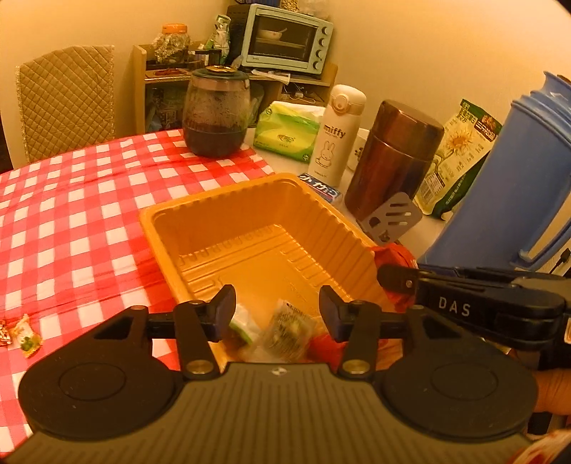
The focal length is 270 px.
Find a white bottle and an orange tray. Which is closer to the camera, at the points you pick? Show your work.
White bottle: at (342, 118), depth ~ 40.3 cm
Orange tray: at (268, 237), depth ~ 35.7 cm
Comparison: 35.7 < 40.3
Closer: orange tray
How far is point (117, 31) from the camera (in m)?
0.777
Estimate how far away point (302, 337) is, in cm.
21.8
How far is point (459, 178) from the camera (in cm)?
42.8
